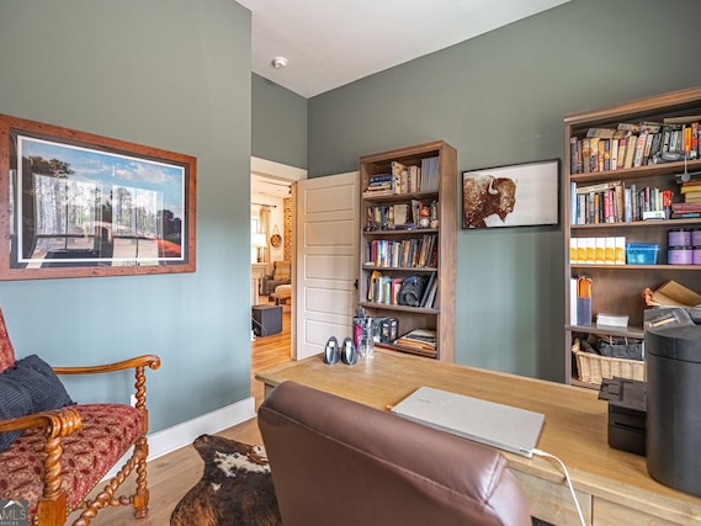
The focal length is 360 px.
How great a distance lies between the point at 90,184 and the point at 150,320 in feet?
2.71

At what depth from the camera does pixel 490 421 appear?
3.41ft

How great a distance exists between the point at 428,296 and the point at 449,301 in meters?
0.17

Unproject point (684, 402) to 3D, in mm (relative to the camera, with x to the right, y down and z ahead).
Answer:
(649, 271, 718)

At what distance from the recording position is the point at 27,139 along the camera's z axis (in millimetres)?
1661

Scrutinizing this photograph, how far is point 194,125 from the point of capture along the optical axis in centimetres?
235

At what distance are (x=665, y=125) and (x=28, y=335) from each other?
11.7 ft

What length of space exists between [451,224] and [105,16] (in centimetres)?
259

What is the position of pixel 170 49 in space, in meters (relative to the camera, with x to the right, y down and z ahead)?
(-1.11, -1.32, 2.21)

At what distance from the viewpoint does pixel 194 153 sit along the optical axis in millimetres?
2345

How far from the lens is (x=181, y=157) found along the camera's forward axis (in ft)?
7.39

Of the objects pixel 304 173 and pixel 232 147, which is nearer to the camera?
pixel 232 147

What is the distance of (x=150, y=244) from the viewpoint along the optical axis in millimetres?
2123

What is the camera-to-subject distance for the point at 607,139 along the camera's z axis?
7.37 ft

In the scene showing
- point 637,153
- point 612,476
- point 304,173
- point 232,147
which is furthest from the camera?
point 304,173

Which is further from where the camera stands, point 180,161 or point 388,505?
point 180,161

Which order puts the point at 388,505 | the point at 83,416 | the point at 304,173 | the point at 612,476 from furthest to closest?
the point at 304,173
the point at 83,416
the point at 612,476
the point at 388,505

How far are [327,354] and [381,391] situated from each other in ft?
1.34

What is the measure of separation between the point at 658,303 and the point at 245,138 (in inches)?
114

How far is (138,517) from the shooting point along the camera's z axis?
1637 mm

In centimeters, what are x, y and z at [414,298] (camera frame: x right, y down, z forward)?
(53, 30, 303)

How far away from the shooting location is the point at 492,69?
9.44 ft

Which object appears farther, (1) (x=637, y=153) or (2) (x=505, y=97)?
(2) (x=505, y=97)
